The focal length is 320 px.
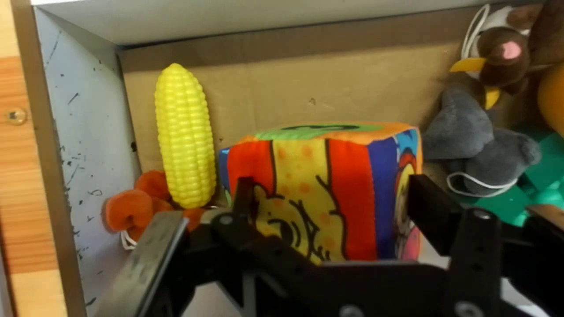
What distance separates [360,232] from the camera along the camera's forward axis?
0.135m

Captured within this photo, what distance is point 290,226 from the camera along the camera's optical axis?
0.147 m

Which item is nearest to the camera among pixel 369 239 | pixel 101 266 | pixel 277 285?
pixel 277 285

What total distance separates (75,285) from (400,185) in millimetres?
161

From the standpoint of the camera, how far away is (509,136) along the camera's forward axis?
0.193m

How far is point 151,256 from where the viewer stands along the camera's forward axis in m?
0.096

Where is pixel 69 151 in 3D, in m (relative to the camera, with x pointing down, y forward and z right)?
(-0.004, 0.163, -0.107)

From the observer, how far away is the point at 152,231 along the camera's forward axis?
0.355ft

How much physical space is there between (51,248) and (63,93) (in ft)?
0.248

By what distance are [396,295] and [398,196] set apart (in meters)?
0.065

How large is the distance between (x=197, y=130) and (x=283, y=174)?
0.082m

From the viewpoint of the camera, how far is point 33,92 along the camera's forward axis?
14.3 centimetres

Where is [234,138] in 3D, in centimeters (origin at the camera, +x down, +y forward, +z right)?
(-1.5, 22.4, -3.3)

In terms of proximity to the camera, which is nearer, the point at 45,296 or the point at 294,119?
the point at 45,296

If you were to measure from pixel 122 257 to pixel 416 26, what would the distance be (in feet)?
0.784

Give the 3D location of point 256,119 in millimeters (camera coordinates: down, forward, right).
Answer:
(-27, 222, -17)

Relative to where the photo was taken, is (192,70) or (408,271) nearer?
(408,271)

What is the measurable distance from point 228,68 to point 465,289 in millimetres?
188

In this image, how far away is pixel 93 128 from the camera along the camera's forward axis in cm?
18.4

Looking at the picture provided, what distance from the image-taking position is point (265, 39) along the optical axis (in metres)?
0.216

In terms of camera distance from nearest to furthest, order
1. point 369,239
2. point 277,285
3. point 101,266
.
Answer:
point 277,285 < point 369,239 < point 101,266

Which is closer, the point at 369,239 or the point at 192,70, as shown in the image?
the point at 369,239

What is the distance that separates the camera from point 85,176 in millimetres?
173
